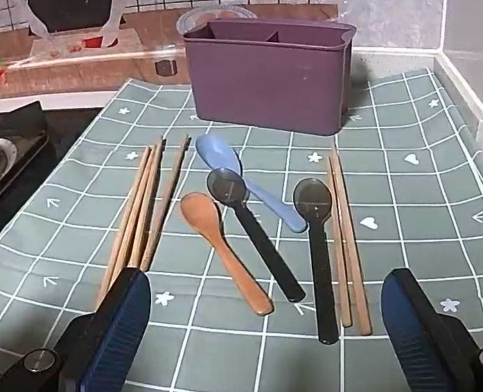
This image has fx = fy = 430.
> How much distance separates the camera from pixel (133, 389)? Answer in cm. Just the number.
23.6
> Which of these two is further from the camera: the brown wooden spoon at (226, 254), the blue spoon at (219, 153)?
blue spoon
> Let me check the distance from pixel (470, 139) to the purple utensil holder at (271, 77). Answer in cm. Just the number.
21.8
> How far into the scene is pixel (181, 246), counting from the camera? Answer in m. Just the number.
0.339
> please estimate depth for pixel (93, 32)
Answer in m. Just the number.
0.587
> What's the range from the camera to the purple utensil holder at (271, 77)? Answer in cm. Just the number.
44.3
